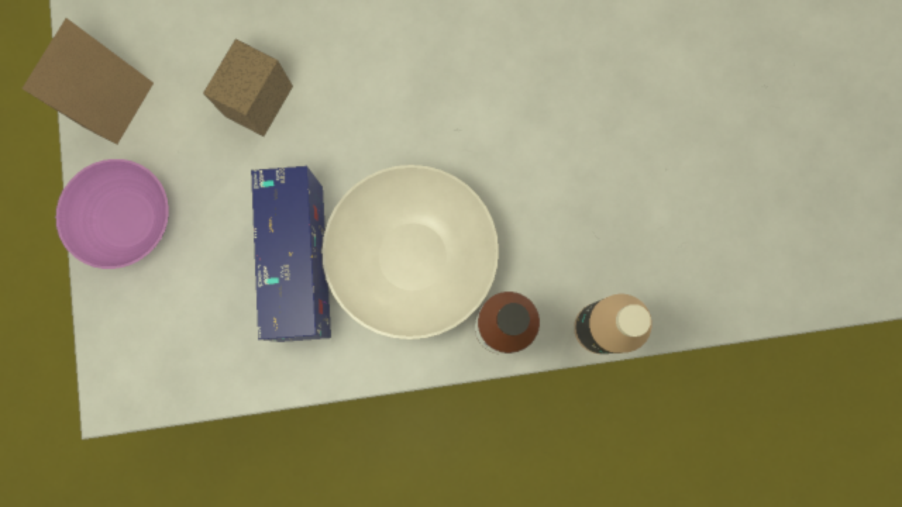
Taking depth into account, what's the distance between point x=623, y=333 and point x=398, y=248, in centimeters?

29.8 cm

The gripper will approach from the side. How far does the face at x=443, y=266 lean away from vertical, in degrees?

87°

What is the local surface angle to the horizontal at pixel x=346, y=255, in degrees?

44°

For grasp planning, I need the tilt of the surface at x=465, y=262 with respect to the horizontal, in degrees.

33°

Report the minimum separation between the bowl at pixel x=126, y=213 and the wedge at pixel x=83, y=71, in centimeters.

3.7 cm

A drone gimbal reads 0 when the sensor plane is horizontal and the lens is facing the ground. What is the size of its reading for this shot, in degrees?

8°

